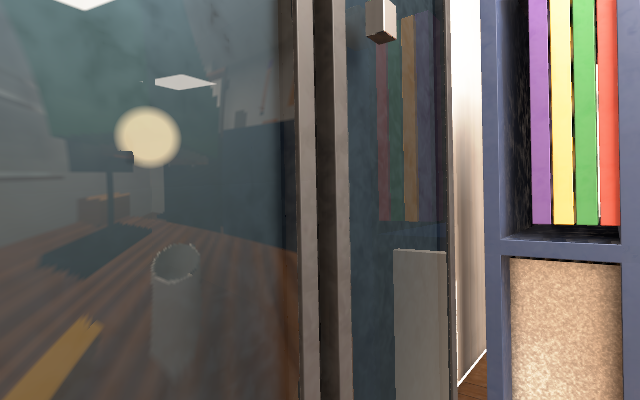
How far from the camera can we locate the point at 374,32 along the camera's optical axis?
0.54 metres

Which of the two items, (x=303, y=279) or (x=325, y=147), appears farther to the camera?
(x=325, y=147)

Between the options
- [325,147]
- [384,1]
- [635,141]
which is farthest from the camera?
[635,141]

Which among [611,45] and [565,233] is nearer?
[611,45]

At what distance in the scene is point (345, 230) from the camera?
0.50 m

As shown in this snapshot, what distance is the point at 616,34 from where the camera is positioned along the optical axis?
84.4 centimetres

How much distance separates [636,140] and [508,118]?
31.2cm

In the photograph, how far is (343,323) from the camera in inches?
19.54

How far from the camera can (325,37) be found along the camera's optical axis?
0.49m

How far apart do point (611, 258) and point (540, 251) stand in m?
0.14

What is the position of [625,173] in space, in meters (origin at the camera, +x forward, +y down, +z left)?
(0.830, -0.057, -0.654)

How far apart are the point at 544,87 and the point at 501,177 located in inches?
9.18

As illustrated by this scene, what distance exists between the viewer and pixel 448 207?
2.719 ft

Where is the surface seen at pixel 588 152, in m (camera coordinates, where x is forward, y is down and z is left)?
(0.877, -0.107, -0.607)

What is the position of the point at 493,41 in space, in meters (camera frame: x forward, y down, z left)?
(0.985, -0.402, -0.440)

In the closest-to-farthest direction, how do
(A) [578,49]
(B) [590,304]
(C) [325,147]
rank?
(C) [325,147] → (A) [578,49] → (B) [590,304]

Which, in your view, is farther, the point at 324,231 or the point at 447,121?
the point at 447,121

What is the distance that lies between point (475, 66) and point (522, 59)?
3.020 feet

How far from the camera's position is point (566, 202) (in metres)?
0.90

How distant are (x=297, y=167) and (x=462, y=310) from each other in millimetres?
1709

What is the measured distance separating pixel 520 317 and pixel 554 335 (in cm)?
8.5

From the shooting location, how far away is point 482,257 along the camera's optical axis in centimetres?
217.8

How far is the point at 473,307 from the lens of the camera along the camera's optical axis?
2.02 metres
